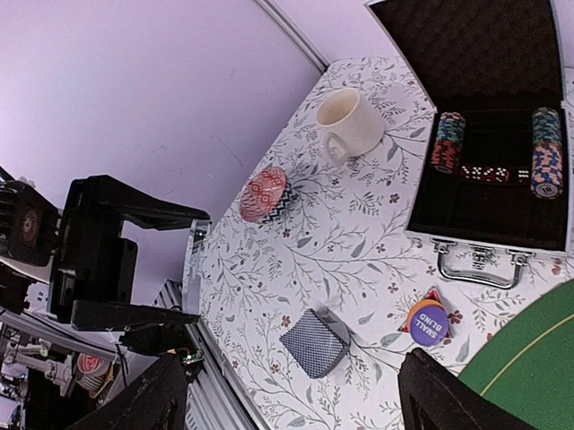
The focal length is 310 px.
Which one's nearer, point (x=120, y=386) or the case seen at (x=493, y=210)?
case seen at (x=493, y=210)
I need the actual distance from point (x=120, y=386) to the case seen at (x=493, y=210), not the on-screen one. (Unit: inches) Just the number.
38.4
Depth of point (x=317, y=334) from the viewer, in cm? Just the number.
37.9
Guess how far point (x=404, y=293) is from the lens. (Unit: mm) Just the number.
355
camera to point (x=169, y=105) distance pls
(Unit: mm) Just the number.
636
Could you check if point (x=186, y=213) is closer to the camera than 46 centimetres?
yes
